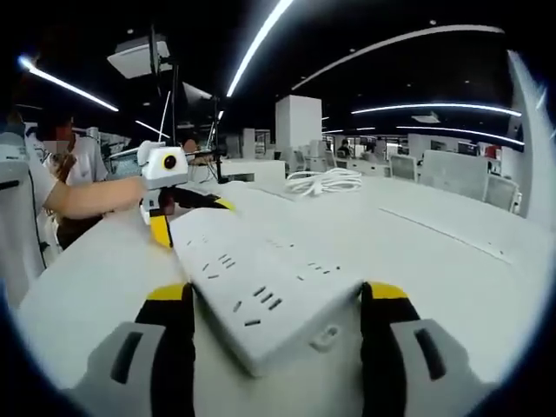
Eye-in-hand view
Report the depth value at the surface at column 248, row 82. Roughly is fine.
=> approx. 3.70 meters
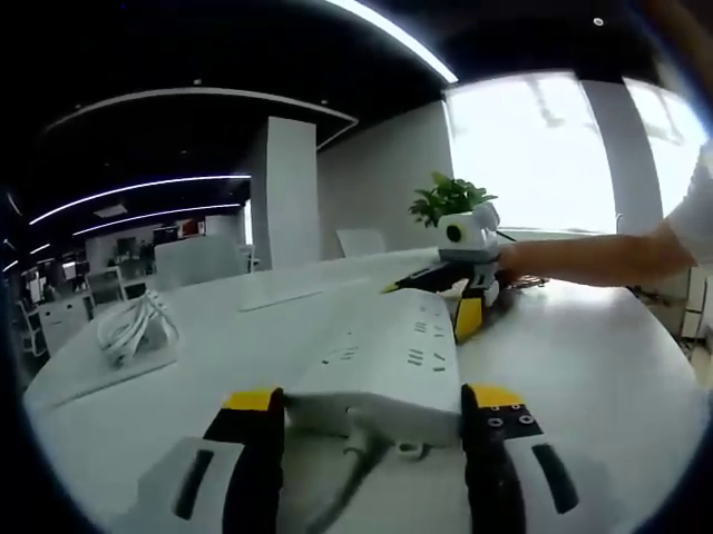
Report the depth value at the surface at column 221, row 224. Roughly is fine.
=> approx. 3.94 meters
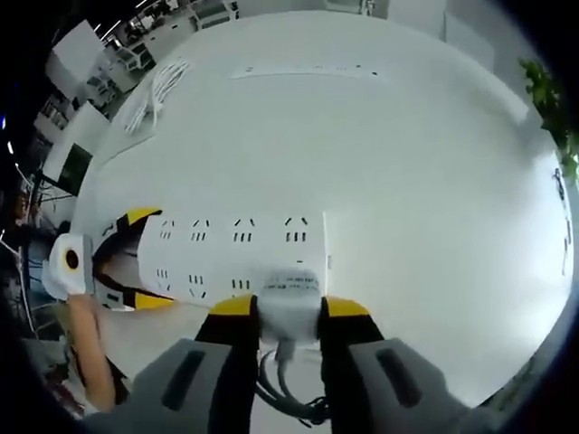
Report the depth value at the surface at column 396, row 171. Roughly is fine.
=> approx. 0.19 meters
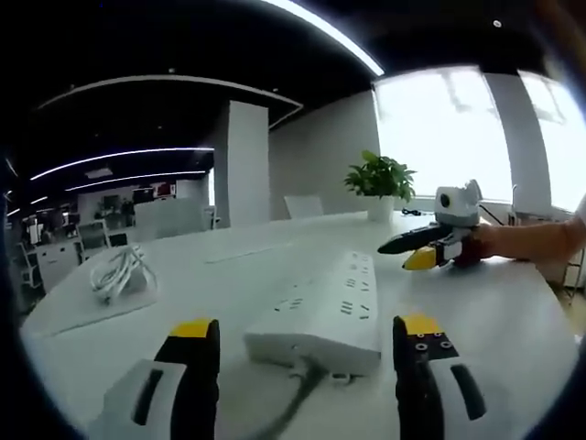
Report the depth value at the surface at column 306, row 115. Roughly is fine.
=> approx. 2.77 meters
